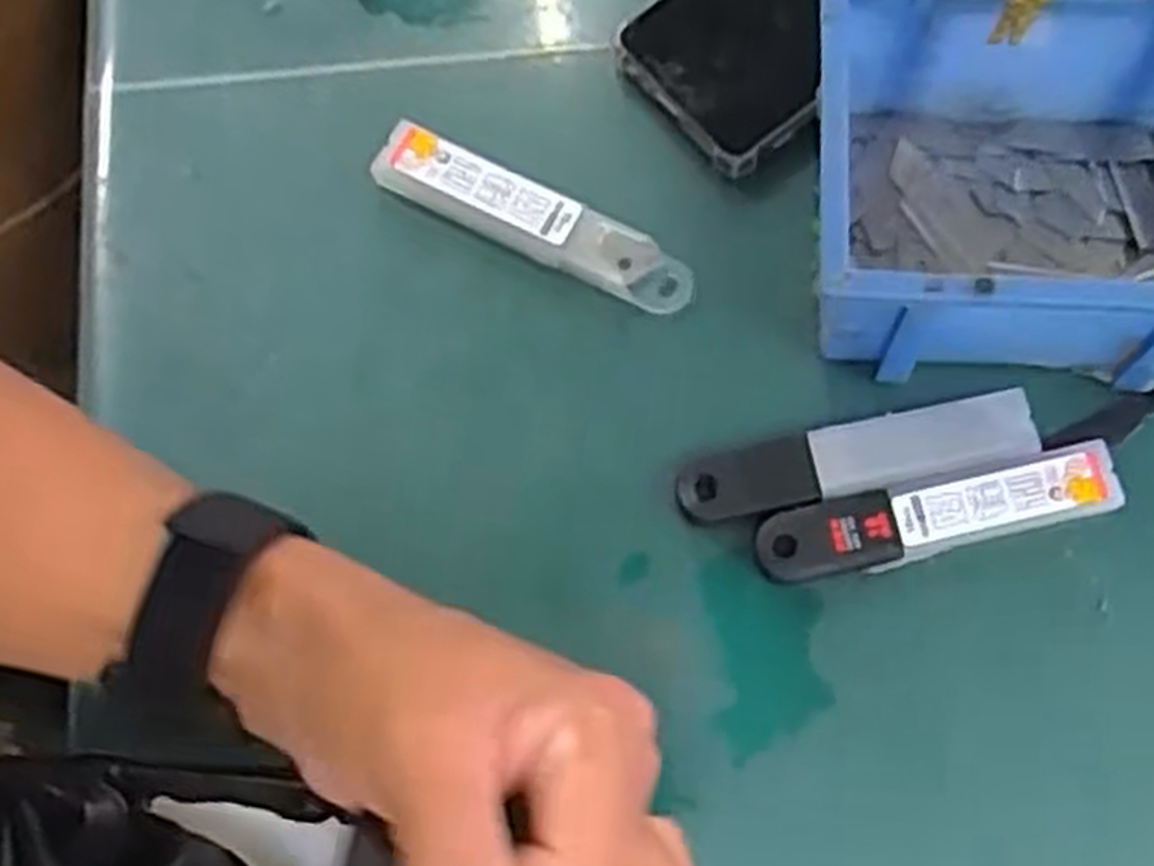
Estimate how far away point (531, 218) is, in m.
0.432
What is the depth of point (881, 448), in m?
0.410
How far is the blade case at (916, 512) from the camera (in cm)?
40.9
